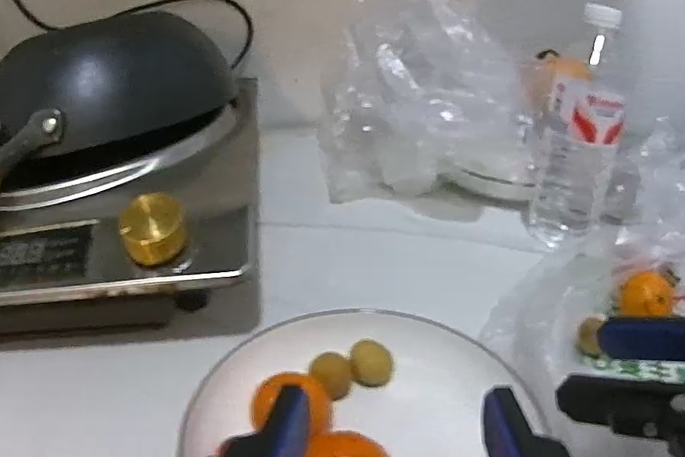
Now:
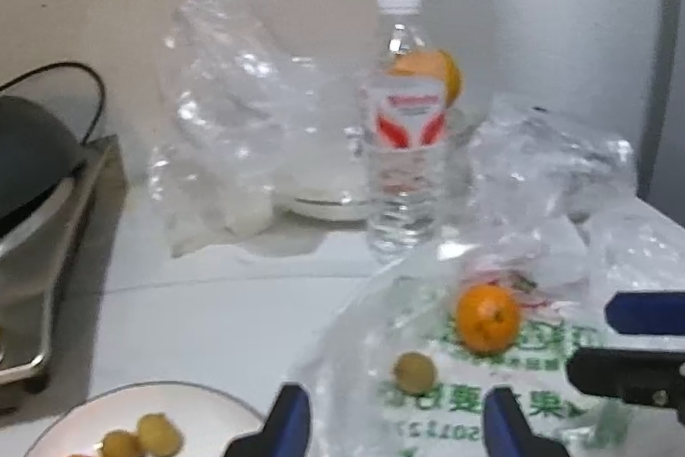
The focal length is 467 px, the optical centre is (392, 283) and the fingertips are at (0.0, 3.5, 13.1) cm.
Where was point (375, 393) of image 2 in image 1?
[560, 349]
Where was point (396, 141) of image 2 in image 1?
[586, 135]
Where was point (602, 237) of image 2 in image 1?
out of view
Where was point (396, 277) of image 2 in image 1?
[577, 254]
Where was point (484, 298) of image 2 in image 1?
[647, 283]
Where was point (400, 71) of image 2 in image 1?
[575, 74]
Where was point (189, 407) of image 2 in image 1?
[407, 338]
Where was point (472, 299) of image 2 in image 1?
[638, 282]
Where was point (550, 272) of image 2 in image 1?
out of view
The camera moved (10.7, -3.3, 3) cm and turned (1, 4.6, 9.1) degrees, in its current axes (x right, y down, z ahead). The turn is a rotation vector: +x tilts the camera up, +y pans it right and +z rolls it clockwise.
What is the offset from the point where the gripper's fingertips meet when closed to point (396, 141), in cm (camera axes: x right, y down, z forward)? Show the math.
In image 1: (586, 135)
Lens distortion: too large to triangulate
Estimated depth ~ 33.0 cm
Right of the camera ~ 0.3 cm
Down from the camera ~ -10.4 cm
From the fingertips = (right, down, depth) - fingertips = (0.3, -10.4, 33.0) - (0.0, 3.5, 13.1) = (0.3, -13.9, 19.9) cm
Is that point where the fingertips would close? no
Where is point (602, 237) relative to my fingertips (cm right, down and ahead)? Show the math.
In image 1: out of view, so can't triangulate
Estimated depth ~ 32.9 cm
Right of the camera ~ 16.1 cm
Down from the camera ~ -3.5 cm
From the fingertips = (right, down, depth) - fingertips = (16.1, -3.5, 32.9) - (0.0, 3.5, 13.1) = (16.1, -7.0, 19.8) cm
Is that point where the fingertips would close? no
